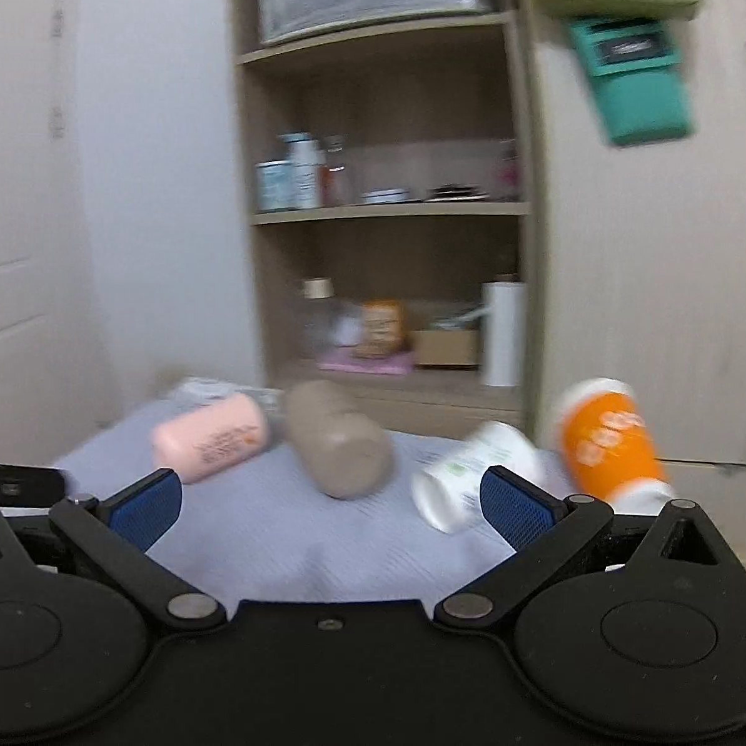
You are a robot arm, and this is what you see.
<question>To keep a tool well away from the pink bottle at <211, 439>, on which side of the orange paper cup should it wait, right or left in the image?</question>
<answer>right</answer>
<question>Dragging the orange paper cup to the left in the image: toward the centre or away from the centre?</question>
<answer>toward the centre</answer>
